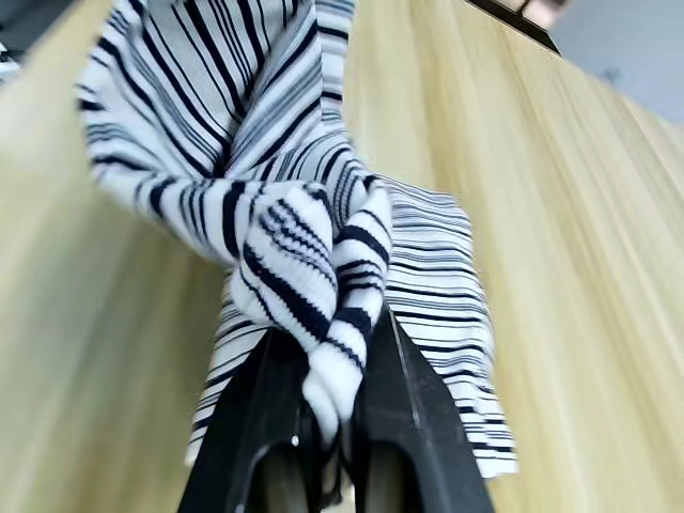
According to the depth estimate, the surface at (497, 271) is 286 millimetres from the camera.
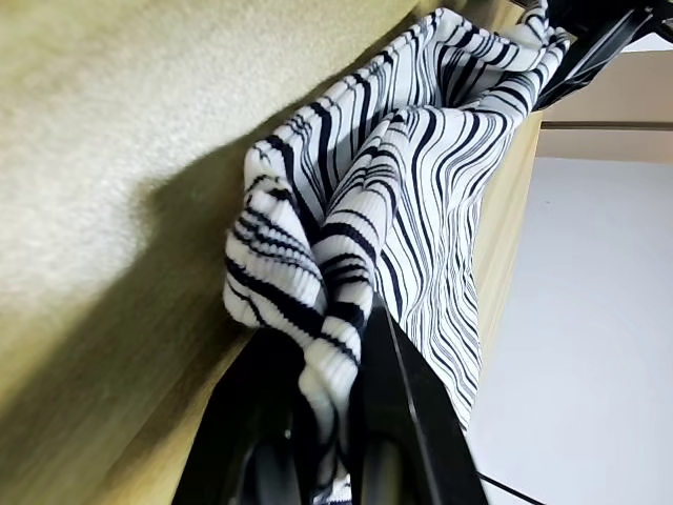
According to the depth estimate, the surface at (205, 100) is 69 millimetres from the camera.
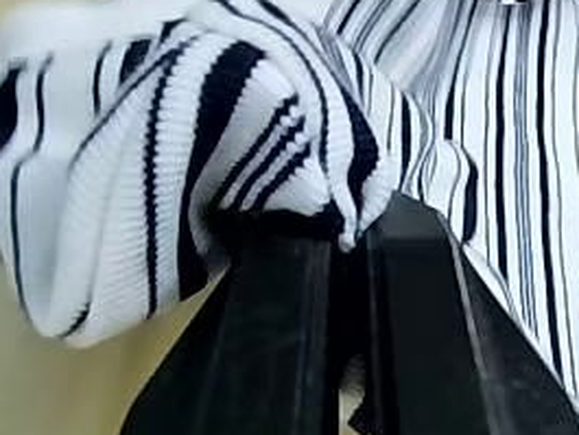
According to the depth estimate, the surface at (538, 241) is 200 millimetres from the camera.
